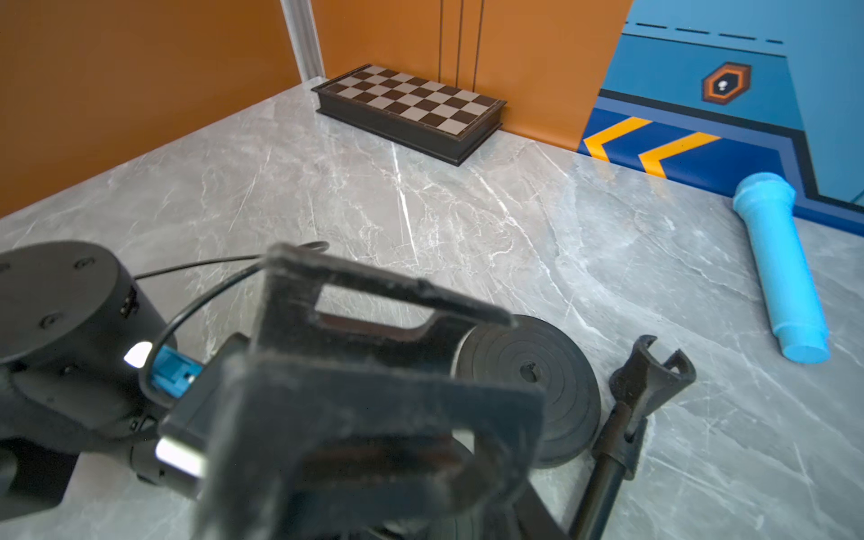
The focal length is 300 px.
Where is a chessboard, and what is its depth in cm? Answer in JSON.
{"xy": [442, 119], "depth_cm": 47.3}
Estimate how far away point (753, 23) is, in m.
0.337
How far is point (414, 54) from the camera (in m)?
0.573
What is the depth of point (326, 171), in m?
0.452
